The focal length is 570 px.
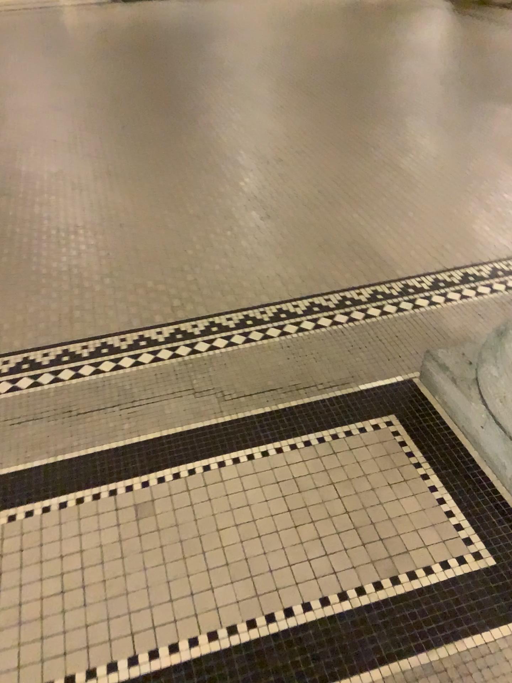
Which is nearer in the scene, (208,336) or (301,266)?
(208,336)

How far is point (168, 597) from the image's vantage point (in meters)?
1.19

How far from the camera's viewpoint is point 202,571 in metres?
1.24

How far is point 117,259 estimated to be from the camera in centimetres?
236

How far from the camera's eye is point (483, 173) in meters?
3.04

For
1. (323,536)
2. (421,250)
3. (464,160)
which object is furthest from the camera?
(464,160)

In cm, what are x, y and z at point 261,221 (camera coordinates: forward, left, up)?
(256, -3, 51)

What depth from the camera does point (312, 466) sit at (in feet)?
4.79

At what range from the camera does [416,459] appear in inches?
57.6

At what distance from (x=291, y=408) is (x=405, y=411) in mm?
326

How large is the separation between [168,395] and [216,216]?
117cm

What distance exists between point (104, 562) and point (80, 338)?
86 centimetres

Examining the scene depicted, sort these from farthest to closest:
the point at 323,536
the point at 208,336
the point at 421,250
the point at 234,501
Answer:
the point at 421,250 > the point at 208,336 > the point at 234,501 > the point at 323,536

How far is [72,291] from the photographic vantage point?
7.17 feet

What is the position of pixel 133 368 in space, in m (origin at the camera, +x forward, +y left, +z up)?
(1.78, 0.38, -0.11)

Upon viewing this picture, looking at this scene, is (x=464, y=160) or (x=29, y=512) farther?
(x=464, y=160)

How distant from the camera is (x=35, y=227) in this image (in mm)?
2631

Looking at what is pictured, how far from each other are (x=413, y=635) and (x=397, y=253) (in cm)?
156

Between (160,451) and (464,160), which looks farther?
(464,160)

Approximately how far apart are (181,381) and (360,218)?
1281 mm

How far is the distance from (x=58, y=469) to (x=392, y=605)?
863mm

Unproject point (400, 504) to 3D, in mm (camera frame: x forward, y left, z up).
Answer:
(1354, -347, -406)

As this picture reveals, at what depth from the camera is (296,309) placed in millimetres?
2004
